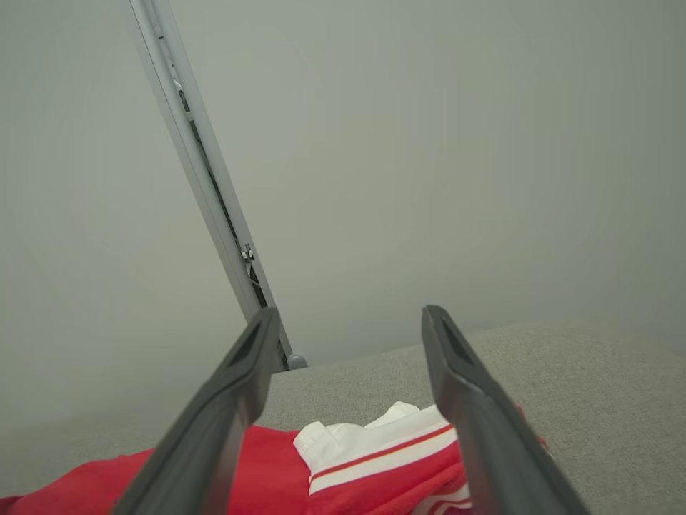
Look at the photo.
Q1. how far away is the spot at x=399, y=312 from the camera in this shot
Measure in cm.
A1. Roughly 69.2 cm.

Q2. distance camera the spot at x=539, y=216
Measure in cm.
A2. Roughly 61.3 cm.

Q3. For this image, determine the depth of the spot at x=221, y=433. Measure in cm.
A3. Roughly 6.7 cm.

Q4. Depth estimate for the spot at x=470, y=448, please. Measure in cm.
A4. Roughly 7.0 cm.

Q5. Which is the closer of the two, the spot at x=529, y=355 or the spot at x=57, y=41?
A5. The spot at x=529, y=355.

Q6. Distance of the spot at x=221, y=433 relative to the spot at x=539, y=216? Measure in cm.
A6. Roughly 66.6 cm.

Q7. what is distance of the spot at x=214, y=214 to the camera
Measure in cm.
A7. Roughly 66.9 cm.

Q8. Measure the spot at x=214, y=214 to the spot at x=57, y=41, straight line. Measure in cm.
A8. Roughly 37.9 cm.

